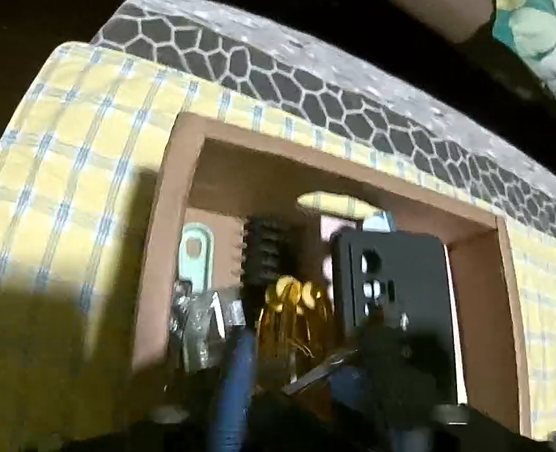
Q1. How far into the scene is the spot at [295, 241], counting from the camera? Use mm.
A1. The depth is 266 mm.

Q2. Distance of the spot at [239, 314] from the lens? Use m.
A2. That's 0.203 m.

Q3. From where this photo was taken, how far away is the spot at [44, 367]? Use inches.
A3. Looks like 7.4 in.

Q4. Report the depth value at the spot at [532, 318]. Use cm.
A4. About 38.6 cm from the camera.

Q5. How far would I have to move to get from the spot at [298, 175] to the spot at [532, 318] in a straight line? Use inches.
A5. Roughly 13.8 in in a straight line.

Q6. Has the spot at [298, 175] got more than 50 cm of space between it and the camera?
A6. no

